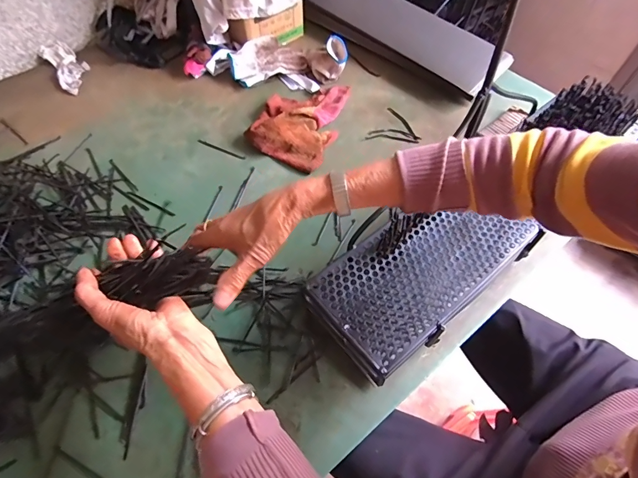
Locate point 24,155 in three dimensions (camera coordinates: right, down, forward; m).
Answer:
(-0.565, -0.161, 0.698)

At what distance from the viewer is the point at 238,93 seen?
799 mm

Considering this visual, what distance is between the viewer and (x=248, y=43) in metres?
0.833

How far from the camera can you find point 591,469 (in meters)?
0.360

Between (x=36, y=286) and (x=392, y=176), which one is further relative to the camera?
(x=36, y=286)

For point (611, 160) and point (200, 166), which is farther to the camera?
point (200, 166)

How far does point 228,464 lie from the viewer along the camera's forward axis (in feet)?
0.904

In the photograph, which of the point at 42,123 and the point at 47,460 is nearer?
the point at 47,460

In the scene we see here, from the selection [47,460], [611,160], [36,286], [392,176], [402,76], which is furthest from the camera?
[402,76]

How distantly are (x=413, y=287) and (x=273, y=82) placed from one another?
587 millimetres

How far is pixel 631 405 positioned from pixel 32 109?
1.133 metres

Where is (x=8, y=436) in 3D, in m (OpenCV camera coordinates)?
(-0.375, 0.238, 0.440)

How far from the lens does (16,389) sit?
1.559 ft

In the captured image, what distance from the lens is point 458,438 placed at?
52.2 cm

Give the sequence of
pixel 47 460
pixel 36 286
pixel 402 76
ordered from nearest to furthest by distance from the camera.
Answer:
pixel 47 460 → pixel 36 286 → pixel 402 76

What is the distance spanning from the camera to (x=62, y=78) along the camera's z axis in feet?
2.652

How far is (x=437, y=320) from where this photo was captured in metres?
0.432

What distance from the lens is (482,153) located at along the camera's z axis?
1.076 feet

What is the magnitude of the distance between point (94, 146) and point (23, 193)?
0.487ft

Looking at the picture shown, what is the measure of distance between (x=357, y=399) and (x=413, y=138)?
50.1 cm

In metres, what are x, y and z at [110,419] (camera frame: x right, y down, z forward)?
(-0.262, 0.226, 0.457)

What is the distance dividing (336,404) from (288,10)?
815mm

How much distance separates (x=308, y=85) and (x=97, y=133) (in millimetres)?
450
